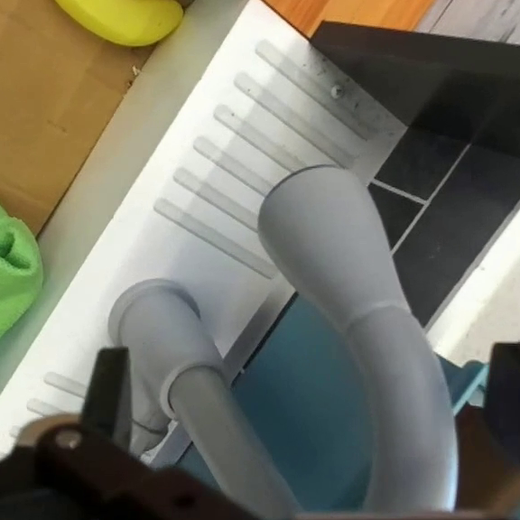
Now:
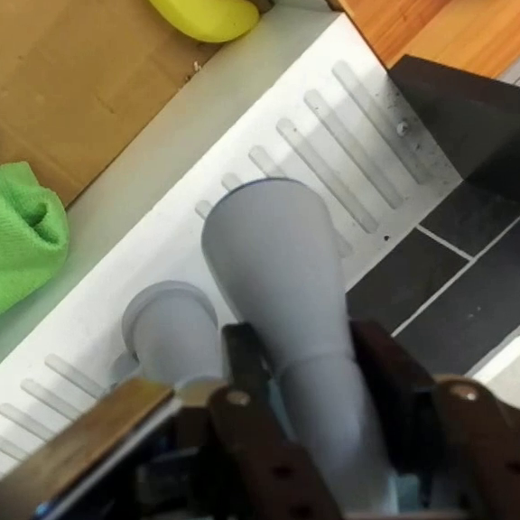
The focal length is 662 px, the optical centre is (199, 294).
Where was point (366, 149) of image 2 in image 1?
[305, 118]
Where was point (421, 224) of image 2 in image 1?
[375, 178]
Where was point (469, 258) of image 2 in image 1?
[423, 202]
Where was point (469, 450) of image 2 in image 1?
on the gripper
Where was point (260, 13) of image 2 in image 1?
[183, 7]
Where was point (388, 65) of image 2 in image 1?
[308, 34]
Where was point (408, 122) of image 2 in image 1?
[341, 84]
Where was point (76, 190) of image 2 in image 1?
[46, 212]
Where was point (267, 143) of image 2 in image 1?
[209, 132]
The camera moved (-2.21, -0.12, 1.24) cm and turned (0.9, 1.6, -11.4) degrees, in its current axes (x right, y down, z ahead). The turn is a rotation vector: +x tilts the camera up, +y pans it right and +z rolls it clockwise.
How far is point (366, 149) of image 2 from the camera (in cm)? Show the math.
Same point in image 1: (305, 118)
Lens distortion: small
Corrected for the turn = (305, 118) rotated by (-0.9, -1.6, 11.4) degrees = (317, 152)
Parallax in x = 317 - 366 = -49 px
Pixels from centre = 317 - 199 = 118 px
Depth = (focal length × move right - pixels from centre × move ahead) / parallax = (662 × (-2.21) - 118 × 1.24) / (-49) = (-1463.02 - 146.32) / (-49) = -1609.34 / (-49) = 32.8 cm
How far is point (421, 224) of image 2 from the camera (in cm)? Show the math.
Same point in image 1: (375, 178)
Lens distortion: small
Corrected for the turn = (375, 178) rotated by (-0.9, -1.6, 11.4) degrees = (373, 224)
Parallax in x = 373 - 421 = -48 px
Pixels from centre = 373 - 199 = 174 px
Depth = (focal length × move right - pixels from centre × move ahead) / parallax = (662 × (-2.21) - 174 × 1.24) / (-48) = (-1463.02 - 215.76) / (-48) = -1678.78 / (-48) = 35.0 cm
